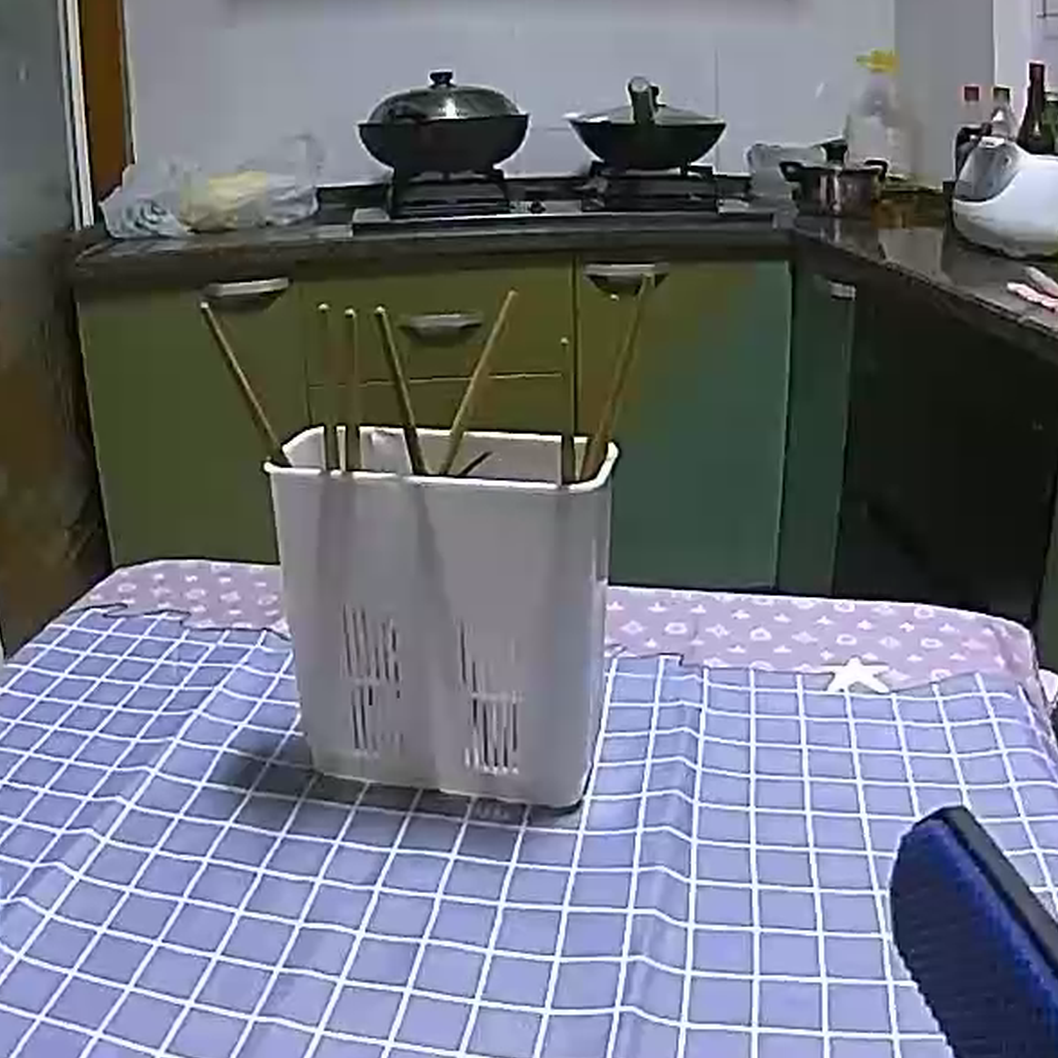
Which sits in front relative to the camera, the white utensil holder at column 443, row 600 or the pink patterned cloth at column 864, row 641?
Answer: The white utensil holder.
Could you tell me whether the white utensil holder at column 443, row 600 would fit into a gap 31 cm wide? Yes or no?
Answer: Yes.
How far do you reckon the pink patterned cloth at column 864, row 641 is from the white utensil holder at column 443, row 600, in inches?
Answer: 12 in.
